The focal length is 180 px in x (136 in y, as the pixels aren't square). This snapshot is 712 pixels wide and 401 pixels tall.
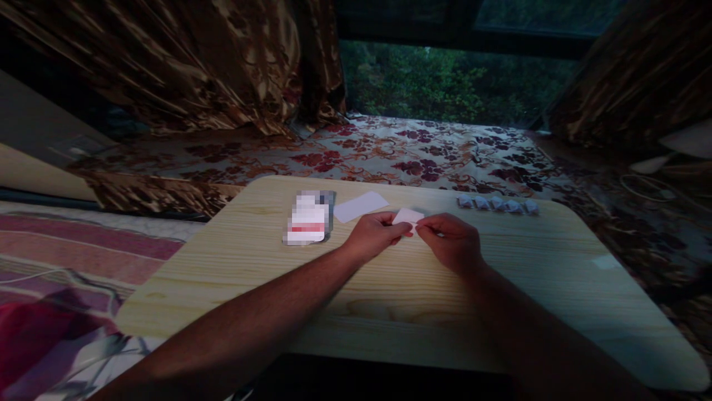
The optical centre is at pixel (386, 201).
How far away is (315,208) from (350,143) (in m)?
0.711

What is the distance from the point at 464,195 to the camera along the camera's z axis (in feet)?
1.422

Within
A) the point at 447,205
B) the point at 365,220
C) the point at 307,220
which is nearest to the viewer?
the point at 365,220

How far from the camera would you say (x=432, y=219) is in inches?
10.56

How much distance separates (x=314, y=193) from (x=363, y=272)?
0.229 m

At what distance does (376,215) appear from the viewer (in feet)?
0.951

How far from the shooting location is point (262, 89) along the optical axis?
84.0 centimetres

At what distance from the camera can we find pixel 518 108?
540.9 centimetres

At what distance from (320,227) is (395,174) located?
0.520m

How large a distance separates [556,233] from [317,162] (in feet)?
2.831

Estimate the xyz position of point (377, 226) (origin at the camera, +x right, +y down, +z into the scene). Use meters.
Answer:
(-0.013, 0.049, 0.262)

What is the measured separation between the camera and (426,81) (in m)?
3.026

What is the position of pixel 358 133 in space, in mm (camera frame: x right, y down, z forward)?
(-159, -531, 1039)

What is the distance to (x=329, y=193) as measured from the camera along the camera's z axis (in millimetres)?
382

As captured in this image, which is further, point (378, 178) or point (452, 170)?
point (452, 170)

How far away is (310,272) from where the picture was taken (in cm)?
22.5

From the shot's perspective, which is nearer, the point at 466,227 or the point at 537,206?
the point at 466,227

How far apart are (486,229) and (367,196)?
0.276m

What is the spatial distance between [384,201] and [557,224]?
0.402m

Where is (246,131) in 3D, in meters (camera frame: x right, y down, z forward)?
(-0.755, -0.506, 0.953)

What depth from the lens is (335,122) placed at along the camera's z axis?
1.053 metres

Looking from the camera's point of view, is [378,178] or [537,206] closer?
[537,206]

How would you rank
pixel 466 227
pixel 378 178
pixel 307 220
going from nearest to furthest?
1. pixel 466 227
2. pixel 307 220
3. pixel 378 178
